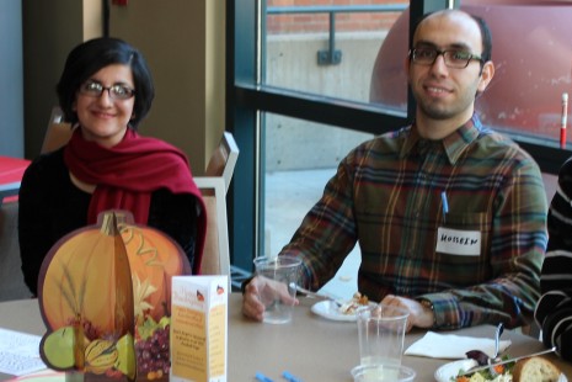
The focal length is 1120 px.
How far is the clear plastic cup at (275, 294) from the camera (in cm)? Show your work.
Opposite edges: (278, 255), (278, 323)
Actual span ~ 15.1 cm
Span in pixels = 323 - 255 = 68 px
Distance = focal length * actual span / span in pixels = 1120 * 15.1 / 68 = 248.7 cm
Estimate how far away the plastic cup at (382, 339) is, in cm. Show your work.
Opposite edges: (382, 304), (382, 365)
Actual span ~ 11.5 cm
Span in pixels = 365 - 304 = 61 px
Distance = focal length * actual span / span in pixels = 1120 * 11.5 / 61 = 211.1 cm
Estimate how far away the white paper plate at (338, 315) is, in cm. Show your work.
Opposite edges: (311, 307), (357, 316)
Actual span ~ 10.7 cm
Span in pixels = sqrt((357 - 311)**2 + (316 - 307)**2) = 47 px
Distance = focal length * actual span / span in pixels = 1120 * 10.7 / 47 = 255.0 cm
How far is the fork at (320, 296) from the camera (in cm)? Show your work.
Opposite edges: (289, 285), (345, 305)
Actual span ~ 13.9 cm
Span in pixels = sqrt((345 - 289)**2 + (305 - 285)**2) = 59 px
Distance = focal length * actual span / span in pixels = 1120 * 13.9 / 59 = 263.9 cm
